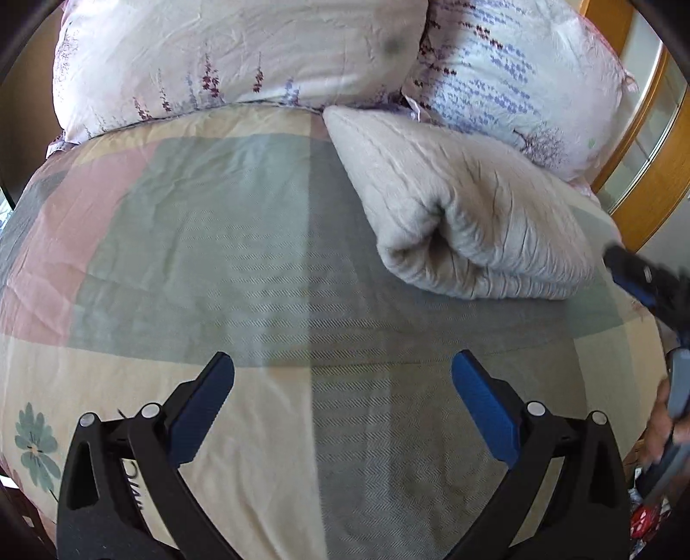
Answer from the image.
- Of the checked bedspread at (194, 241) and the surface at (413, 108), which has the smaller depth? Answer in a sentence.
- The checked bedspread at (194, 241) and the surface at (413, 108) differ in depth, and the closer of them is the checked bedspread at (194, 241).
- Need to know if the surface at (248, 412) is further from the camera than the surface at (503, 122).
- No
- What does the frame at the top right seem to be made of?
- It seems to be made of wood.
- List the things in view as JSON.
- ["bed", "checked bedspread", "two floral pillows", "folded beige cloth", "gripper jaws", "hand", "wood-framed panel"]
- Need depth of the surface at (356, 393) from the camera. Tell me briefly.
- The scene depth at the surface at (356, 393) is 12.3 cm.
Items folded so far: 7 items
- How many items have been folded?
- 7 items have been folded so far.
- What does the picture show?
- A gripper faces a bed with a checked cover, two floral pillows and a folded beige cloth, with a hand holding a dark device at the right.
